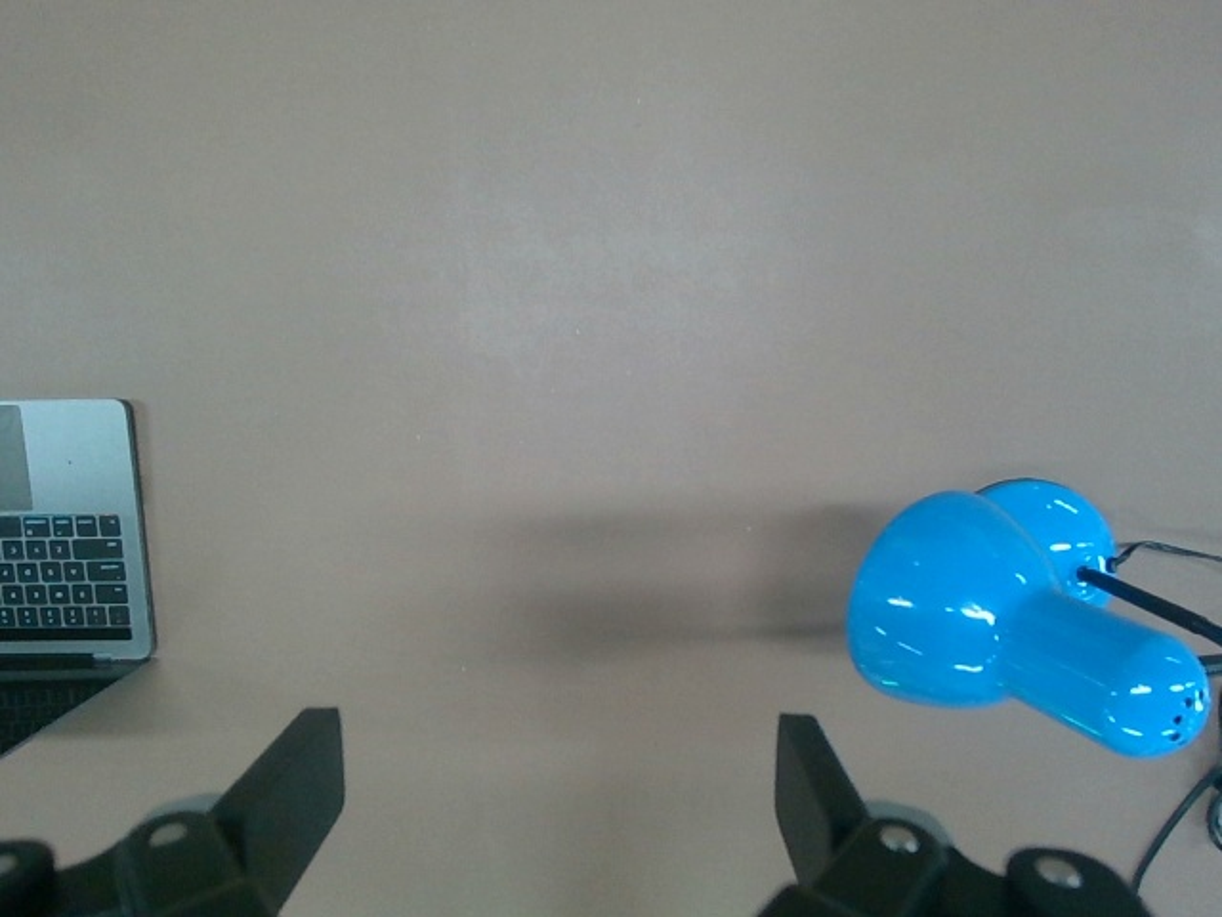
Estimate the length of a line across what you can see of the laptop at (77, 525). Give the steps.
True size ≈ 23.1 cm
Opposite edges: (77, 400), (77, 705)
Size in the image = 705 − 400 = 305 px
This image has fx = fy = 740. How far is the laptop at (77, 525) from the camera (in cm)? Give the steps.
Distance from the camera = focal length × true size / size in the image = 740 × 23.1 / 305 = 56.0 cm
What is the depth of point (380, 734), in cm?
60.6
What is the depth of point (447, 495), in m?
0.582
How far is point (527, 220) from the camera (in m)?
0.556
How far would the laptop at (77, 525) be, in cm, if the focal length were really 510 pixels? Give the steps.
Distance from the camera = focal length × true size / size in the image = 510 × 23.1 / 305 = 38.6 cm
